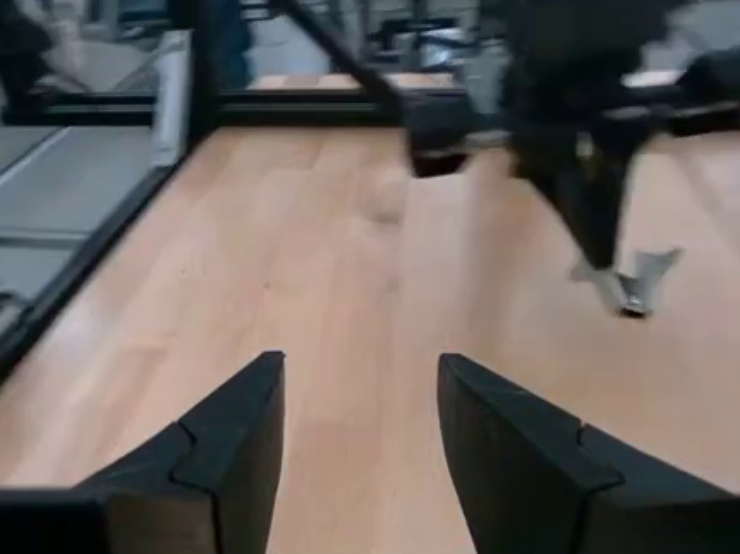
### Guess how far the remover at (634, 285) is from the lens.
Relative to the camera, the remover at (634, 285) sits at a depth of 37.1cm.

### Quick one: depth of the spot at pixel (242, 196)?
From the viewpoint of this photo, the spot at pixel (242, 196) is 50.6cm away.

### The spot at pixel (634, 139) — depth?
The spot at pixel (634, 139) sits 31.3cm from the camera.

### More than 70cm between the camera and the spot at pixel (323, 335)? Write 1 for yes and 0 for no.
0

